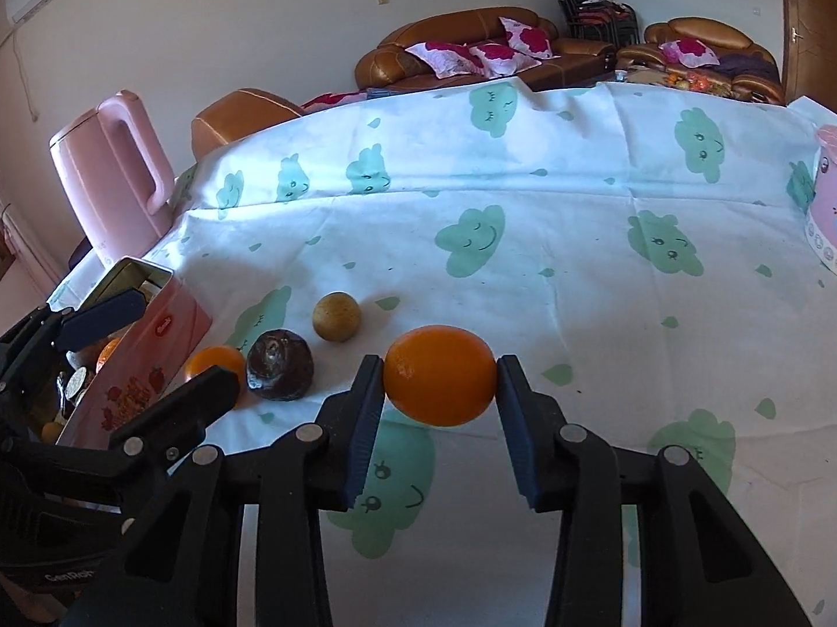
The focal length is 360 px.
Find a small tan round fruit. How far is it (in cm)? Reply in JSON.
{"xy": [338, 316], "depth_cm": 17.8}
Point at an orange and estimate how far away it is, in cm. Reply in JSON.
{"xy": [440, 371], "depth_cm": 10.7}
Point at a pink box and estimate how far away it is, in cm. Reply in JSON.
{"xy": [154, 348], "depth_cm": 17.4}
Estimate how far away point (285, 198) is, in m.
0.336
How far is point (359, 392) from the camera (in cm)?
9.5
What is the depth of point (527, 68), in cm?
208.8
